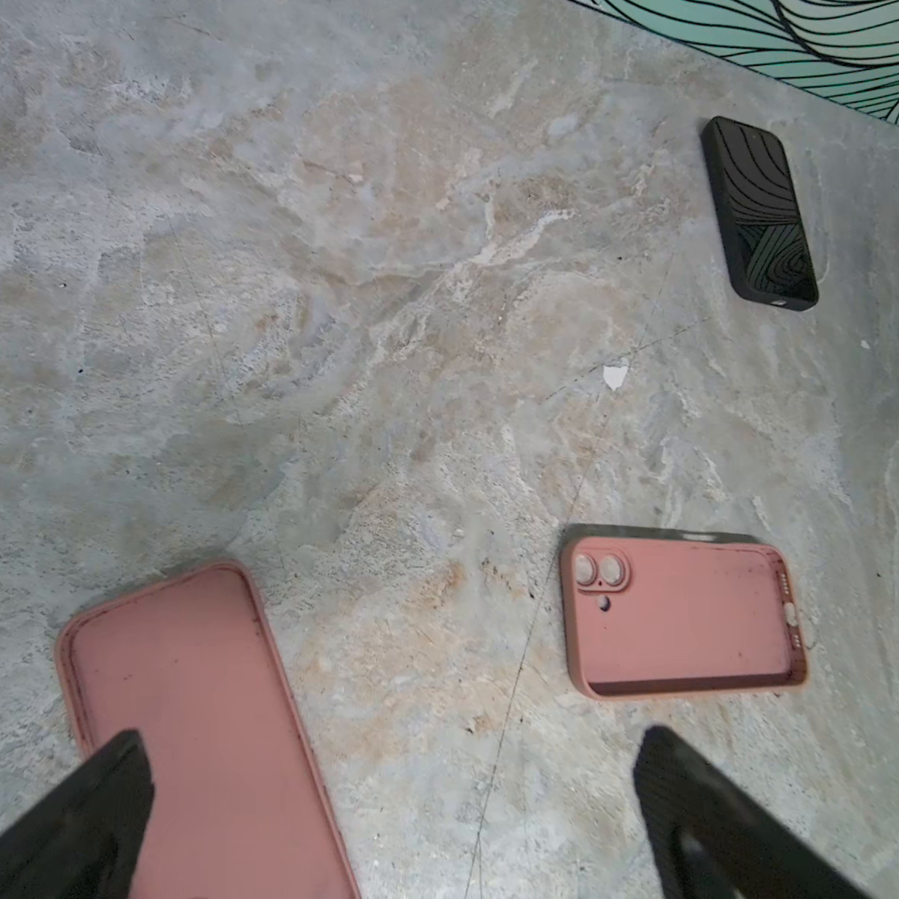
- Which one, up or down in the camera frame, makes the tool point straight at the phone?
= up
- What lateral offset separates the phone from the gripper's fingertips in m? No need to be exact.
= 0.28 right
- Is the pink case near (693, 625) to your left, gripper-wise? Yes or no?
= No
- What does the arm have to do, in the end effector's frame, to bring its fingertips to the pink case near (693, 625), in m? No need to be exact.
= 0.17 right; 0.11 down; 0.15 forward
